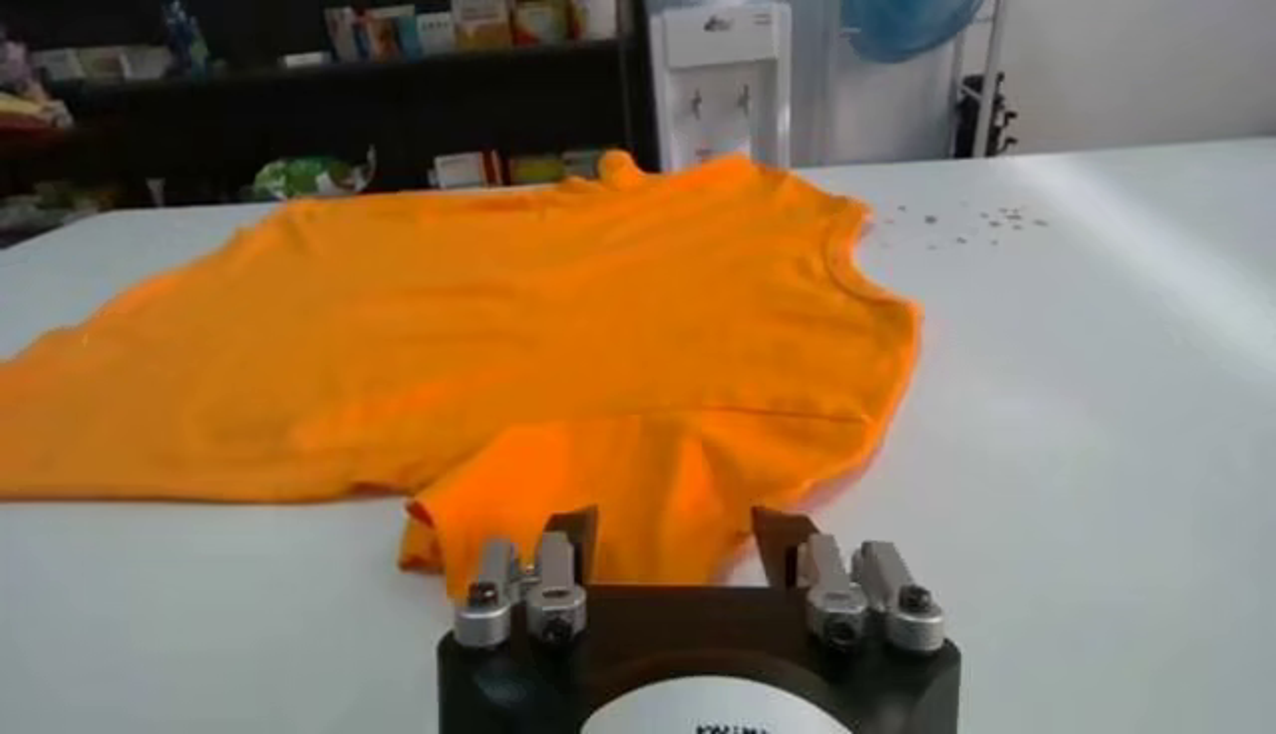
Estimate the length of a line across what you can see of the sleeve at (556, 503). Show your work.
True size ≈ 14.9 cm
Edge pixels: (409, 511), (809, 492)
Apparent size = √((809 - 409)² + (511 - 492)²) = 400 px
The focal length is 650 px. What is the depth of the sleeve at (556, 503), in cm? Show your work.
Distance from the camera = focal length × true size / apparent size = 650 × 14.9 / 400 = 24.2 cm
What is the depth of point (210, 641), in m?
0.218
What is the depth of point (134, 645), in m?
0.221
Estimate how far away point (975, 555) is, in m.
0.218
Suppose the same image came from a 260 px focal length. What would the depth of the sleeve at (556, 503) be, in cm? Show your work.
Distance from the camera = focal length × true size / apparent size = 260 × 14.9 / 400 = 9.7 cm
